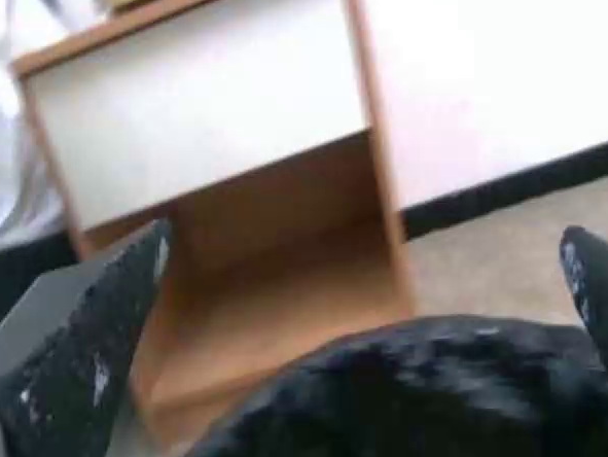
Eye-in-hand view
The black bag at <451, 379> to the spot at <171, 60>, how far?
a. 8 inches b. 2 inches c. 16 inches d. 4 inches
c. 16 inches
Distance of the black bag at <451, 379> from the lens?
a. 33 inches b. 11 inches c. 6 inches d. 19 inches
b. 11 inches
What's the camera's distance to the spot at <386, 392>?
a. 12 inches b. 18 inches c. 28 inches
a. 12 inches
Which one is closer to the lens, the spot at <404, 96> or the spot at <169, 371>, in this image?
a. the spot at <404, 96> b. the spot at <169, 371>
b. the spot at <169, 371>
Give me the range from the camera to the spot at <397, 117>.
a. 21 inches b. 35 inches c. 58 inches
b. 35 inches
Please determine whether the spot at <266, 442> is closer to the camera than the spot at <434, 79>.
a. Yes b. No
a. Yes
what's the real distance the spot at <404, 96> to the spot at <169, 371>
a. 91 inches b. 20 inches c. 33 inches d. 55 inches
b. 20 inches
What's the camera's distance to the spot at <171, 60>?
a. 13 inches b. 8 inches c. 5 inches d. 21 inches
d. 21 inches
